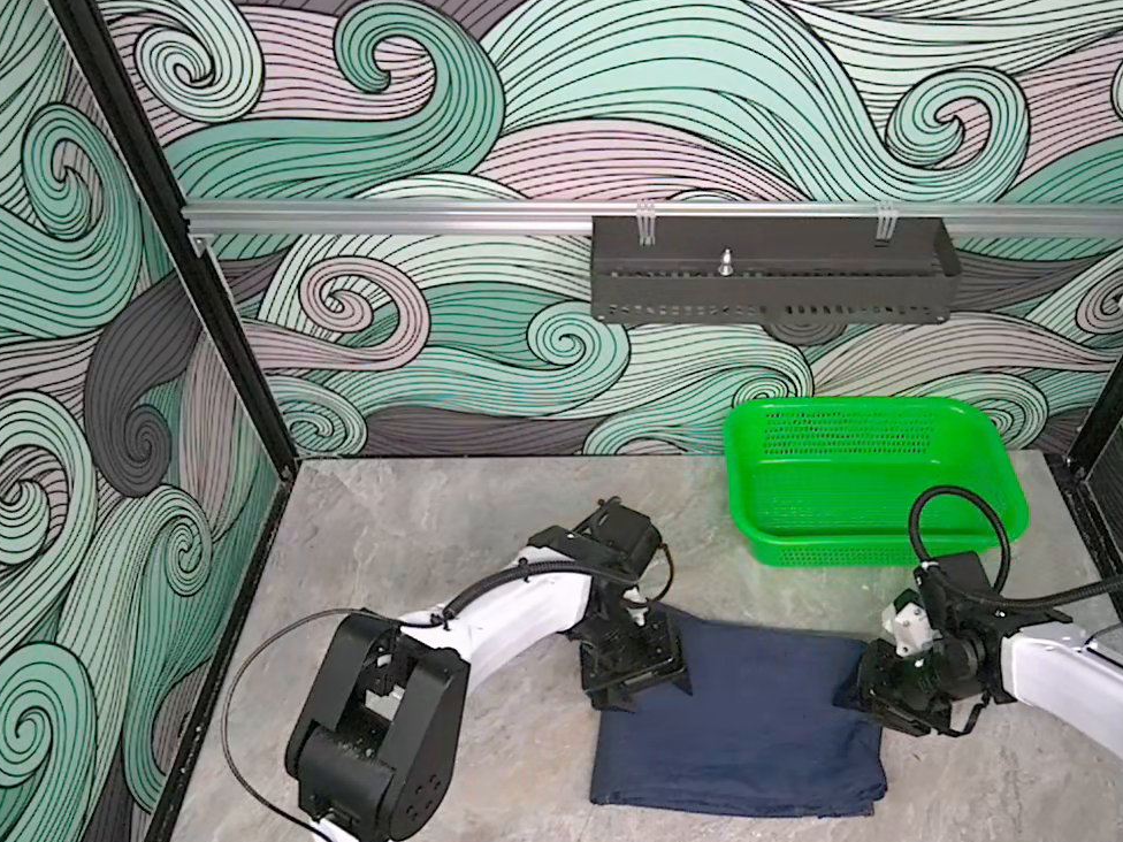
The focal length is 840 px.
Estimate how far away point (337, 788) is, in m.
0.526
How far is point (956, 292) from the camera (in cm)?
91.8
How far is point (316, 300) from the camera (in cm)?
109.3
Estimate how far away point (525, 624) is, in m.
0.634
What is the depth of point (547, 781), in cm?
93.1
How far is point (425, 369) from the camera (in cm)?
117.3
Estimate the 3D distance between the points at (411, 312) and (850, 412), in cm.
62.5
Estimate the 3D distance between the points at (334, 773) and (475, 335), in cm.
73.3
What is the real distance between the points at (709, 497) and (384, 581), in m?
0.461
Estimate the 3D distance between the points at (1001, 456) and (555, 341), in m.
0.626
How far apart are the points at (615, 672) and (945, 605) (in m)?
0.321
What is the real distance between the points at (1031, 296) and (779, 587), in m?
0.504
